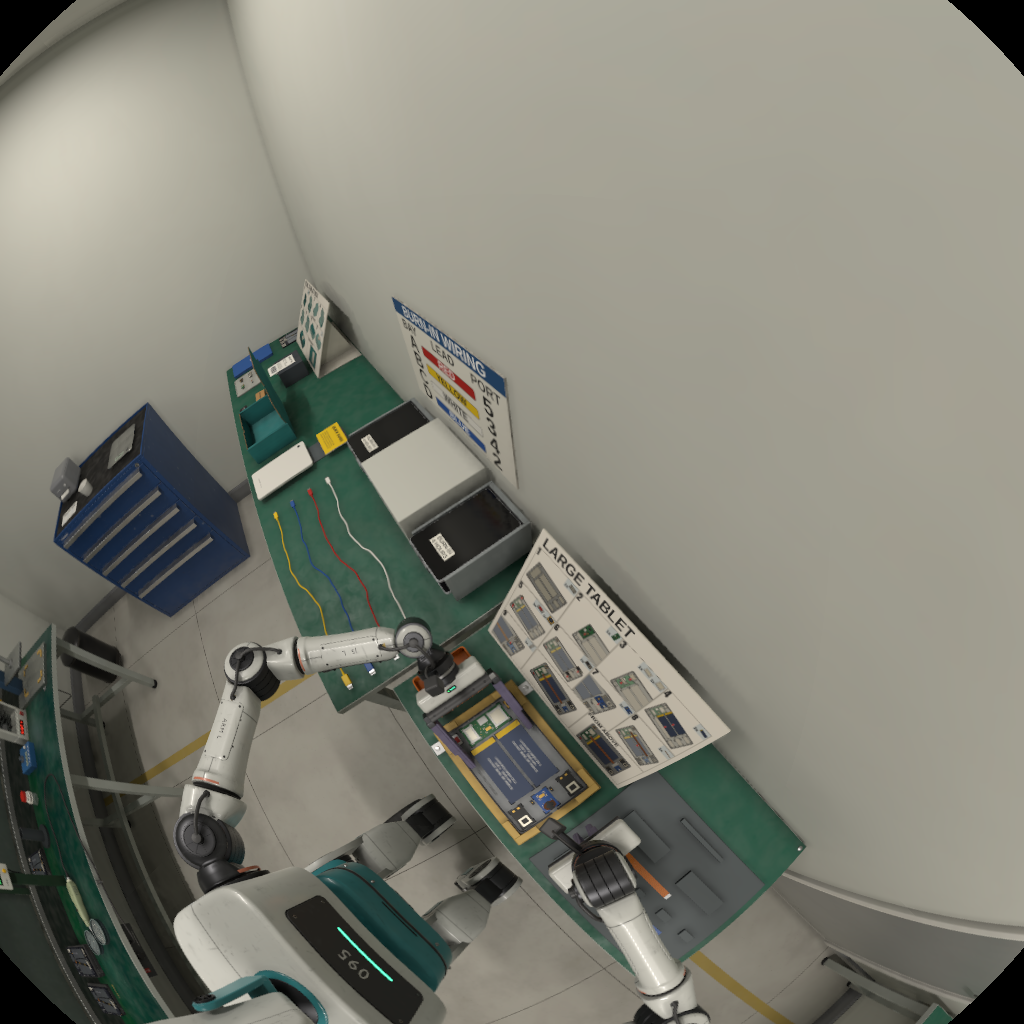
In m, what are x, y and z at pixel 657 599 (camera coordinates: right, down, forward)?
(0.213, 0.128, 0.557)

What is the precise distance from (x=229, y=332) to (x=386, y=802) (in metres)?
2.14

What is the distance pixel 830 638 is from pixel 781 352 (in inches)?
10.39

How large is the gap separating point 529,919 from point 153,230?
3.02 meters

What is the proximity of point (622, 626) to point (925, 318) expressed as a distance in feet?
1.71

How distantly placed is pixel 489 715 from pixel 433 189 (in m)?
0.87

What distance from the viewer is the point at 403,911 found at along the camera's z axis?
417 millimetres

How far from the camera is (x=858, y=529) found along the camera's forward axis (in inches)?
8.50

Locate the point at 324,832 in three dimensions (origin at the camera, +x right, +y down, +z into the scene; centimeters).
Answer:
(-74.9, 128.0, 113.9)

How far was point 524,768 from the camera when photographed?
2.133 feet

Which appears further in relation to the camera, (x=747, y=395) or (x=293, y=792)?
(x=293, y=792)

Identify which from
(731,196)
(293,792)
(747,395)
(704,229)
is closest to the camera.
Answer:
(731,196)

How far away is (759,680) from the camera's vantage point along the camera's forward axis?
42.1 centimetres

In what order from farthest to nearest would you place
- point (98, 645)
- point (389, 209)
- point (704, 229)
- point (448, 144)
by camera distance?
point (98, 645), point (389, 209), point (448, 144), point (704, 229)

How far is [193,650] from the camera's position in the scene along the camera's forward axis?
1.58 meters

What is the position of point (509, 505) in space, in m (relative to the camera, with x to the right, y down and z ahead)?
(-0.005, -0.014, 0.847)

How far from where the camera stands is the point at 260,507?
105.9 centimetres

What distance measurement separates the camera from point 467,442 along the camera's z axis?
92.5 centimetres

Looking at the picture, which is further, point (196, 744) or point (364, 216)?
point (196, 744)

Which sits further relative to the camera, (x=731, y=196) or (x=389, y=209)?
(x=389, y=209)

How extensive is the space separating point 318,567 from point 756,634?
0.94 meters

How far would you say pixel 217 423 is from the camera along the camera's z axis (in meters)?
1.70

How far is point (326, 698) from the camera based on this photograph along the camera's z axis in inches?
57.39
